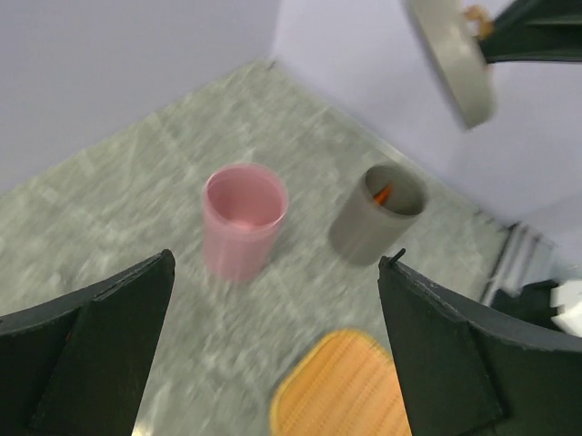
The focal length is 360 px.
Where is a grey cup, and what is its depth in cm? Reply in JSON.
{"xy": [365, 229], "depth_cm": 53.4}
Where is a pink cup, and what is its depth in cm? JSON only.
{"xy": [245, 194], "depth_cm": 52.3}
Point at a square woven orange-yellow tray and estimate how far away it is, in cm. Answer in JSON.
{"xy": [342, 391], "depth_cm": 49.6}
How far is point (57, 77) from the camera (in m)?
0.51
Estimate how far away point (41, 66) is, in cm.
48.0
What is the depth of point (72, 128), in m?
0.58
